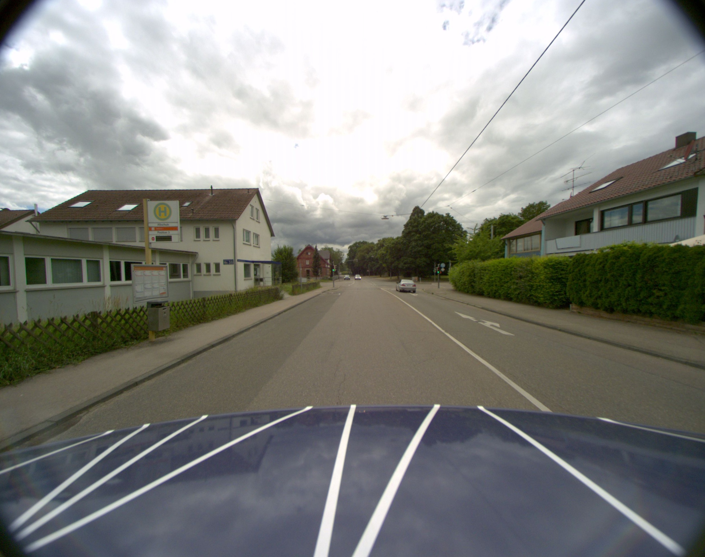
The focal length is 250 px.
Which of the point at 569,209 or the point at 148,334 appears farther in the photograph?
the point at 569,209

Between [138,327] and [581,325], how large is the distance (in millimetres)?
13574

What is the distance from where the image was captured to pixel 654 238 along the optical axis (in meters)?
13.0

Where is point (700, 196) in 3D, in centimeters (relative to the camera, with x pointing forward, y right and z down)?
(1130, 1580, -385)

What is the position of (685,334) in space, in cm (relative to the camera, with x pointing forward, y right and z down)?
(688, 923, 148)

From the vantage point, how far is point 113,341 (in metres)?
5.57

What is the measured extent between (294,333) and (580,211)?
2105 cm

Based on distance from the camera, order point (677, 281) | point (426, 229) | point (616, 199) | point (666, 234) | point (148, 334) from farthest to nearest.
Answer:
point (426, 229)
point (616, 199)
point (666, 234)
point (677, 281)
point (148, 334)

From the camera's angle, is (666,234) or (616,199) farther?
(616,199)

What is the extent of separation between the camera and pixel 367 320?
9198 millimetres

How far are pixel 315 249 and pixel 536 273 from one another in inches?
2488

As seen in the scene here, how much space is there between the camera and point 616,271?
8674 millimetres

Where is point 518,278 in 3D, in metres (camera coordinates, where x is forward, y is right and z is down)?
(14.09, 9.37, -0.15)

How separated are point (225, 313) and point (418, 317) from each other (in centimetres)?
796

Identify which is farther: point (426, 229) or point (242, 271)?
point (426, 229)

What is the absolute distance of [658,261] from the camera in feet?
24.4

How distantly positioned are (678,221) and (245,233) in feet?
93.6

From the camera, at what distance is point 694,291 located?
674 centimetres

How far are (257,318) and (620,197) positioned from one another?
20825 mm

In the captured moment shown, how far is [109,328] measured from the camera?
5.45 meters

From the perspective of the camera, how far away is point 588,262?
32.6 feet

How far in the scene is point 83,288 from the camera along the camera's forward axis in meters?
13.1

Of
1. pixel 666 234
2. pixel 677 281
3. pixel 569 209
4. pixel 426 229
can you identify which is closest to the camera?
pixel 677 281
